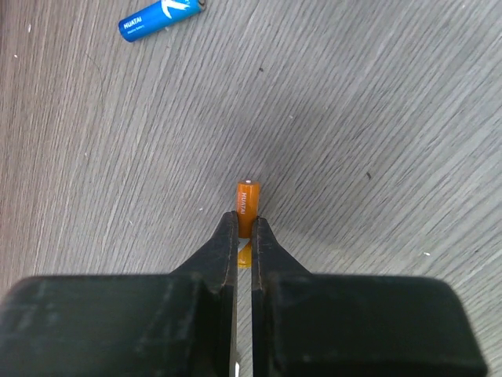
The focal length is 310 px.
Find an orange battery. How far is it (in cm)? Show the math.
Pixel: (248, 188)
Edge pixels: (242, 267), (249, 179)
Size in pixels = sqrt((249 - 242)^2 + (267 - 179)^2) = 88 px
True size: about 4.2 cm
Distance = focal length * true size / size in pixels = 310 * 4.2 / 88 = 14.8 cm
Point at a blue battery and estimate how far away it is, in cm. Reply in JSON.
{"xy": [162, 13], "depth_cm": 13.1}
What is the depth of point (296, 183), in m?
0.143
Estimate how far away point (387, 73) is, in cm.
11.6
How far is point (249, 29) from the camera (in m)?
0.129
